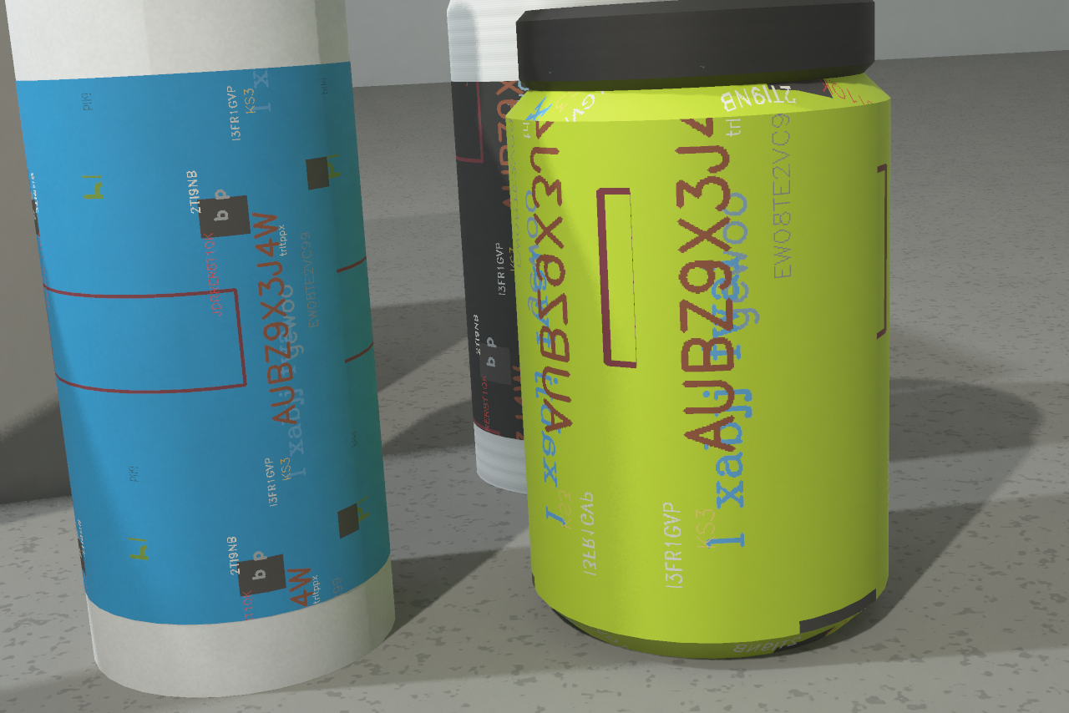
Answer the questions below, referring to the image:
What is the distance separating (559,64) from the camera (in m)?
0.253

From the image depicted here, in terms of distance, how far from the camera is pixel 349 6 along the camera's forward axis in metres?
3.614

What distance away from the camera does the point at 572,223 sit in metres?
0.254

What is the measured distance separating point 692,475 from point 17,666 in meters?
0.143

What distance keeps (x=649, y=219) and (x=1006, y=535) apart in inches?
5.34

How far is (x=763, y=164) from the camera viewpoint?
24.2 cm

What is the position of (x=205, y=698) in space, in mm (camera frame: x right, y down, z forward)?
(-62, 65, 264)

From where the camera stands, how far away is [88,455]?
262mm

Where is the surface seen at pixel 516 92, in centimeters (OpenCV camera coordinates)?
(-0.4, -6.6, 34.5)

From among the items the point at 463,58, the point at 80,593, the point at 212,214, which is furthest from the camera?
the point at 463,58

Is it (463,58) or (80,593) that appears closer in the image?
(80,593)

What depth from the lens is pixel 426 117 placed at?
2.119 metres

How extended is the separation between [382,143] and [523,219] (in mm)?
1405

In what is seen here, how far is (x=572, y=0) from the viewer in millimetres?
339

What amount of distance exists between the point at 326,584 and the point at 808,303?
10.6cm

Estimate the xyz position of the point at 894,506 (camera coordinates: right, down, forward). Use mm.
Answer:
(90, 37, 347)

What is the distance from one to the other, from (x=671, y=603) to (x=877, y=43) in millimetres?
3487

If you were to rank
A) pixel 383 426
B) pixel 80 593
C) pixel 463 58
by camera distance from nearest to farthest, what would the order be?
1. pixel 80 593
2. pixel 463 58
3. pixel 383 426

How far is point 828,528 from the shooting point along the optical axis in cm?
26.2

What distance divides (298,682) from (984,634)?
0.134 meters

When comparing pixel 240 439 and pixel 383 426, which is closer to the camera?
pixel 240 439

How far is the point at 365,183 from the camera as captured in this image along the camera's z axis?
1196 millimetres

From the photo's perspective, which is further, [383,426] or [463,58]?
[383,426]
